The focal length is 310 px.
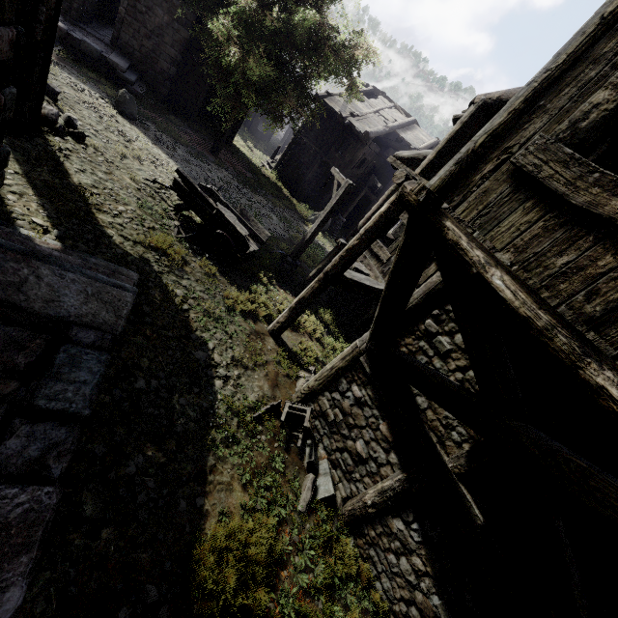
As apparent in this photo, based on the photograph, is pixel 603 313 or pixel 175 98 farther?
pixel 175 98

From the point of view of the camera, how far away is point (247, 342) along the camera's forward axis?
7879mm

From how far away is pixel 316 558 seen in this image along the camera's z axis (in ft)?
16.5

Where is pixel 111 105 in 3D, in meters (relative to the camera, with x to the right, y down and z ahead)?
(-8.69, -8.95, 13.60)

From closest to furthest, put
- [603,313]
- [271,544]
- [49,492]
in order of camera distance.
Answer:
1. [603,313]
2. [49,492]
3. [271,544]

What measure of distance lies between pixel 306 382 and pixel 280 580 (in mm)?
3687

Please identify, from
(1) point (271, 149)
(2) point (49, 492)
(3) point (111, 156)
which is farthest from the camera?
(1) point (271, 149)

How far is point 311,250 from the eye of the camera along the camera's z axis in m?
17.1

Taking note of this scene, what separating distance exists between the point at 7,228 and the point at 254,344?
5148 millimetres

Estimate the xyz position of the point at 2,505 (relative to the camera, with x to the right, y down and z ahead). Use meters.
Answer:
(-2.37, 1.52, 2.38)

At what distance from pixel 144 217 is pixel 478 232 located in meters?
8.58

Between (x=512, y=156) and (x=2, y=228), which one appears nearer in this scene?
(x=512, y=156)

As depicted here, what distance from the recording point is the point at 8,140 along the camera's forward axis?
7.22 m

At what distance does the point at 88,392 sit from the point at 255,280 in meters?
7.71

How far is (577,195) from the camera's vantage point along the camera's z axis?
2.61m

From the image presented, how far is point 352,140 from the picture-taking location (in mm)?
21922

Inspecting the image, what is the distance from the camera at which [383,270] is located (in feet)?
31.3

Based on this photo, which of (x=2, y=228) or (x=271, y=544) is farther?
(x=2, y=228)

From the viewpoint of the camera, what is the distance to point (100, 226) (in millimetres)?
7227

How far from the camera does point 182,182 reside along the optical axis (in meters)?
9.38

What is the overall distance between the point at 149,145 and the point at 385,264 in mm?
11029

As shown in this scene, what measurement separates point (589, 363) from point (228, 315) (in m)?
7.23

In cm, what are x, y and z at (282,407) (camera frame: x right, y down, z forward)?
(-61, 226, 711)
